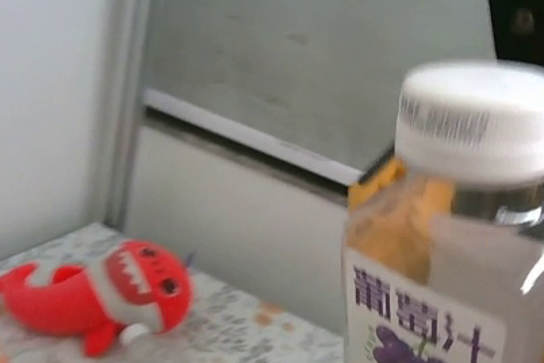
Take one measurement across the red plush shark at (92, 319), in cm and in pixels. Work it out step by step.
Physical size ~ 10.6 cm
Opposite edges: (81, 267), (101, 355)
Size in pixels = sqrt((101 - 81)**2 + (355 - 267)**2) = 90 px
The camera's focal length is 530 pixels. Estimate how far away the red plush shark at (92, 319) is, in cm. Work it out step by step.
Distance from the camera = focal length * physical size / size in pixels = 530 * 10.6 / 90 = 62.4 cm
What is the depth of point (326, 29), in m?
0.763
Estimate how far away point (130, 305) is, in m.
0.609
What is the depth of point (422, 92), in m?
0.116
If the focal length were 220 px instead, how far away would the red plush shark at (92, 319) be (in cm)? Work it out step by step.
Distance from the camera = focal length * physical size / size in pixels = 220 * 10.6 / 90 = 25.9 cm
